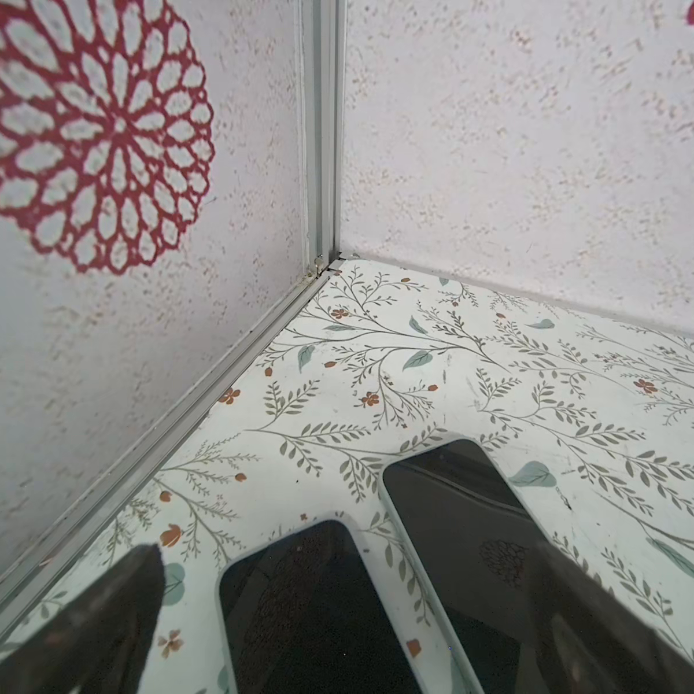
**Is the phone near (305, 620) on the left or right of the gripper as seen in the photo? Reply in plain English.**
Hmm, left.

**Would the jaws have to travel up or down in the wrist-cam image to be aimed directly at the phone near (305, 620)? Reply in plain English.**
Down, in the camera frame.

